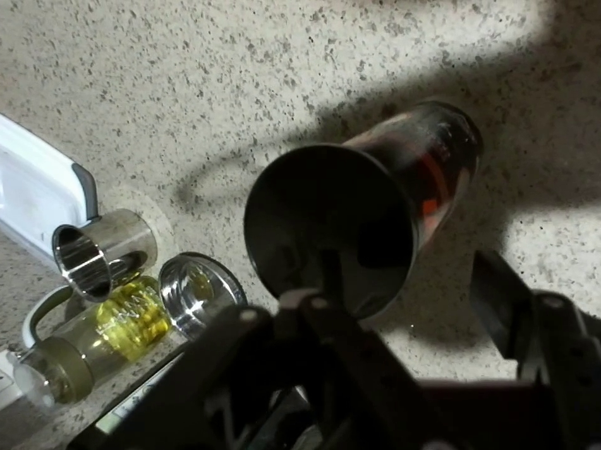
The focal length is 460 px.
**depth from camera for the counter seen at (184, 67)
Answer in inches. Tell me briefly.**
Approximately 19.1 inches.

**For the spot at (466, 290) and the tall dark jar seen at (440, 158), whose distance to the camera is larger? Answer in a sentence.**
The spot at (466, 290) is the more distant one.

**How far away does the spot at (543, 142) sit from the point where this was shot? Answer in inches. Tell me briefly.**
Around 13.3 inches.

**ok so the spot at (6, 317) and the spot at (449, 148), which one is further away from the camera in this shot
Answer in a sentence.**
My answer is the spot at (6, 317).

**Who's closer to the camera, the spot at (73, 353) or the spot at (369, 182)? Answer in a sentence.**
The spot at (369, 182) is closer to the camera.

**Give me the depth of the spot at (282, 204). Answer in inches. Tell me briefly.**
Estimated at 7.8 inches.

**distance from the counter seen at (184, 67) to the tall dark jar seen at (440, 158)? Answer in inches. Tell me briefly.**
Close to 13.2 inches.

